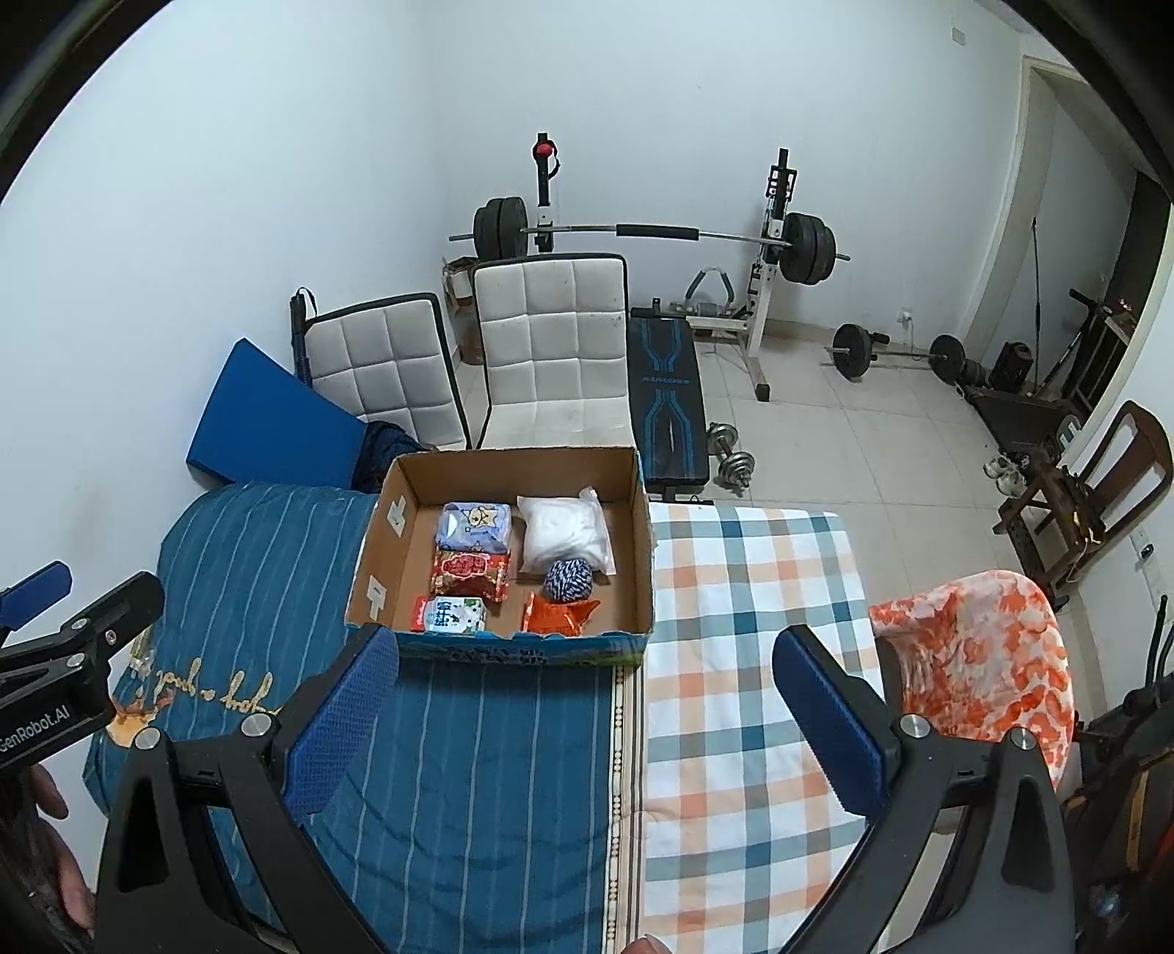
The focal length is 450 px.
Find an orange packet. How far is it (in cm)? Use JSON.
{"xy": [562, 616], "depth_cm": 49.4}
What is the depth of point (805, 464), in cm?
166.7
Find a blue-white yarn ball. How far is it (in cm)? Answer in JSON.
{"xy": [568, 580], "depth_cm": 52.2}
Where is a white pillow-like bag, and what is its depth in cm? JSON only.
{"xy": [564, 535], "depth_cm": 55.5}
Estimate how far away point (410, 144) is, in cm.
125.0
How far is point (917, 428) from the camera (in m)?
1.813
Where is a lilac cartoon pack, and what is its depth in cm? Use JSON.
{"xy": [475, 527], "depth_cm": 59.1}
